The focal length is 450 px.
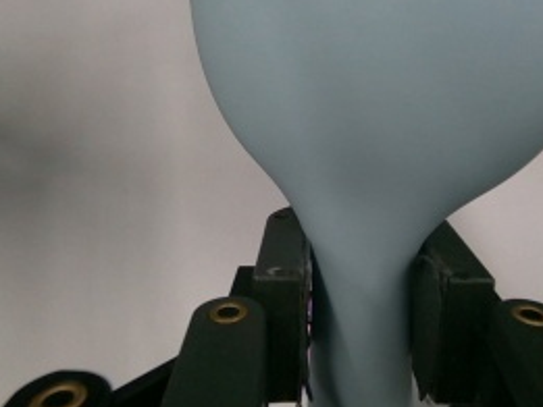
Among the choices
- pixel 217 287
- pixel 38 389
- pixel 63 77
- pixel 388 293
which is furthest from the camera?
pixel 63 77

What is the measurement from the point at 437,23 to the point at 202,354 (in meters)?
0.057

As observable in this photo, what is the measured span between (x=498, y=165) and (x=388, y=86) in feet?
0.082

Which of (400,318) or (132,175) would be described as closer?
(400,318)

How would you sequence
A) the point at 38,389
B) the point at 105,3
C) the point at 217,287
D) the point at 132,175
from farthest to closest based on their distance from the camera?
the point at 105,3 → the point at 132,175 → the point at 217,287 → the point at 38,389

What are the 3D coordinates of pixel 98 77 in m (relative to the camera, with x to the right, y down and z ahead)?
(-0.117, -0.086, 0.319)

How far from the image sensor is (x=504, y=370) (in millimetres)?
60

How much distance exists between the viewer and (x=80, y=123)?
0.300 m

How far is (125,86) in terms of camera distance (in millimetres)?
317

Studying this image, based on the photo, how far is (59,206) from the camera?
0.889ft

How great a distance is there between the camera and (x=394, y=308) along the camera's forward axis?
83 millimetres

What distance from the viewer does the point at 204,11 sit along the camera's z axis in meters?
0.073

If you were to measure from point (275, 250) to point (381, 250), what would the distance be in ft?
0.065

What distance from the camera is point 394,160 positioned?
0.072 m

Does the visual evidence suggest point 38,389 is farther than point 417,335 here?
No

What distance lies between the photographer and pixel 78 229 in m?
0.265

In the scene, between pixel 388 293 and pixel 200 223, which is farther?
pixel 200 223

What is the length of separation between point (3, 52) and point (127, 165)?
0.126 meters

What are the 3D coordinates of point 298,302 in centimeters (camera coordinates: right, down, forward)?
(0.5, 1.7, 7.6)

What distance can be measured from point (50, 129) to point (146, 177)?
70 millimetres

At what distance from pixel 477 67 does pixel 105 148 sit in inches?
10.40

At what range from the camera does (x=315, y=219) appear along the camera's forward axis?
0.266ft

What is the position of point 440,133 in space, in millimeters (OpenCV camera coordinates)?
(27, -11, 70)
